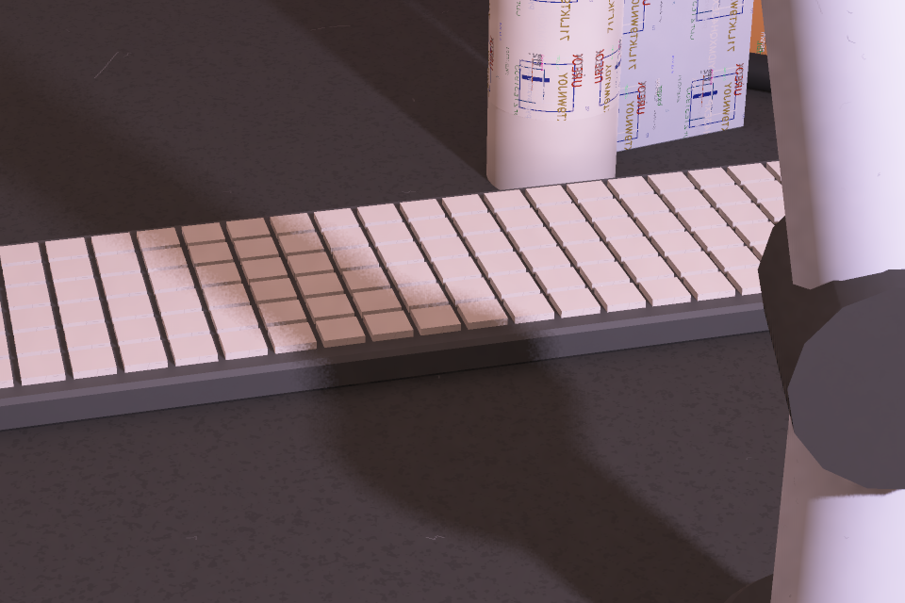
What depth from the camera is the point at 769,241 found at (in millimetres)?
573

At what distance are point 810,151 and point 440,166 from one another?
470mm

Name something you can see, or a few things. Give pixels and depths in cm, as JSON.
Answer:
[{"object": "keyboard", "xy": [379, 292], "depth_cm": 82.2}]

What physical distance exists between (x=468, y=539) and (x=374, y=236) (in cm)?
20.0

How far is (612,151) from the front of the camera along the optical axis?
94.3 cm

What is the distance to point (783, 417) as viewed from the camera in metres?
0.77

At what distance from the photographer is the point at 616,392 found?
789 mm

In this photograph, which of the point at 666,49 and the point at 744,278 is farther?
the point at 666,49

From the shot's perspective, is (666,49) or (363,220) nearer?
(363,220)

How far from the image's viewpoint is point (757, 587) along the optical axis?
62.1cm

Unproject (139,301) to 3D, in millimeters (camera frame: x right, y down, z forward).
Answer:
(-124, 0, 814)

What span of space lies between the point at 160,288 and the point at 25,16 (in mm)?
370

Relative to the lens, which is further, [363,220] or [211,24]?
[211,24]

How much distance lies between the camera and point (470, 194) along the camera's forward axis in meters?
0.91

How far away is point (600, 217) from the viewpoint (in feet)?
2.90

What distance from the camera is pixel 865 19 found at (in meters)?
0.48

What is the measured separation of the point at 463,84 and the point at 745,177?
0.636 feet

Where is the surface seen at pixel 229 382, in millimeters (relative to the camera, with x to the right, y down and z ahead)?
(-84, 30, 774)
